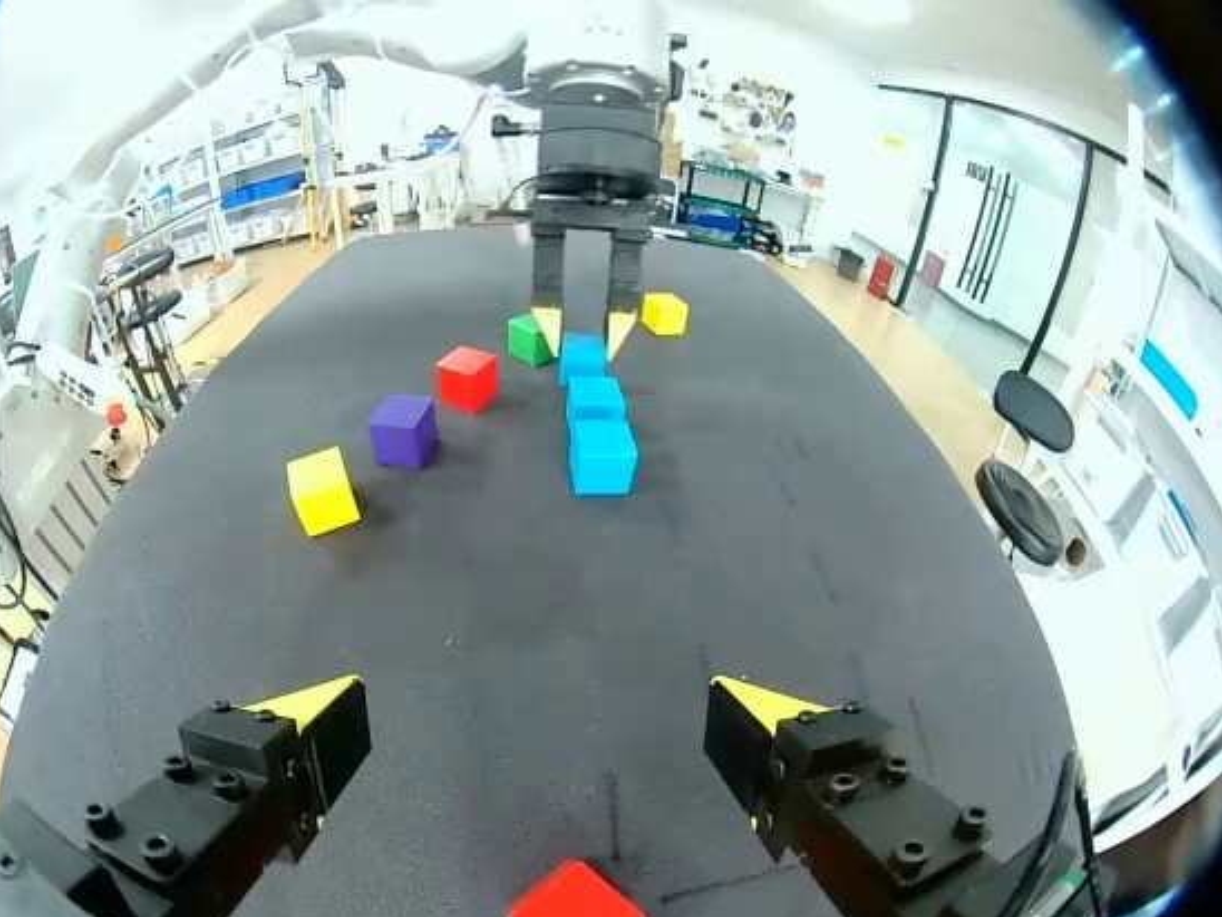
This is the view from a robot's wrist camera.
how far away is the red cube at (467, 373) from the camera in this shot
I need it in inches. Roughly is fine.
Around 11 in.
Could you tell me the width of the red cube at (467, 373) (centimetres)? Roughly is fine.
Around 4 cm.
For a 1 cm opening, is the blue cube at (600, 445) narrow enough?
No.
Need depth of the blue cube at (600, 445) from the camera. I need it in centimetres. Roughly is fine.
Around 24 cm.
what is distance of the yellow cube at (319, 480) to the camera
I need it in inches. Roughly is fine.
Around 8 in.
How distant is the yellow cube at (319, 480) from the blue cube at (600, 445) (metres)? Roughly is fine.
Around 0.14 m.
